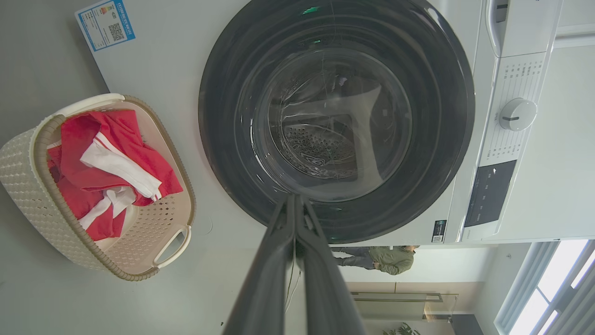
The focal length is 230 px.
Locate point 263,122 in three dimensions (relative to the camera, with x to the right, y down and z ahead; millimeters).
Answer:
(-55, -69, 375)

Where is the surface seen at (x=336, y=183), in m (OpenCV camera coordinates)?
(0.069, 0.033, 0.410)

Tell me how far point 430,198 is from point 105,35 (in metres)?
0.524

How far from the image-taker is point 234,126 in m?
0.367

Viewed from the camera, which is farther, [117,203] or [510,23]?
[117,203]

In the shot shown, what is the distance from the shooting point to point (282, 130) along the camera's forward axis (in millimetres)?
387

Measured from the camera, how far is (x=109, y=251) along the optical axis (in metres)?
0.371

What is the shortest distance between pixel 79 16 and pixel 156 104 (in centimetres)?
14.3

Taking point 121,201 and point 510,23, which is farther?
point 121,201

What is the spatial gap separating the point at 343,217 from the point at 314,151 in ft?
0.408

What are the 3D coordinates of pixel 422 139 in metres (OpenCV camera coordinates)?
(0.180, -0.037, 0.329)

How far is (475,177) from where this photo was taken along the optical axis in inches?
14.16

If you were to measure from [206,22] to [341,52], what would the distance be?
0.597ft

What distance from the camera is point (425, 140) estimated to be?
1.077 feet

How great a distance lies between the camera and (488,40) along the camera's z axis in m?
0.263

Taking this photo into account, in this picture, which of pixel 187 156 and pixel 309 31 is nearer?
pixel 309 31

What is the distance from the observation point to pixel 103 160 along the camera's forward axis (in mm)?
287

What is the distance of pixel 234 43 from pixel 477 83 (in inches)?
12.65

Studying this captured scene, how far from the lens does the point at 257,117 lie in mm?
369

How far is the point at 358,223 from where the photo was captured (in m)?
0.384

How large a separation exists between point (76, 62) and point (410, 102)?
19.23 inches
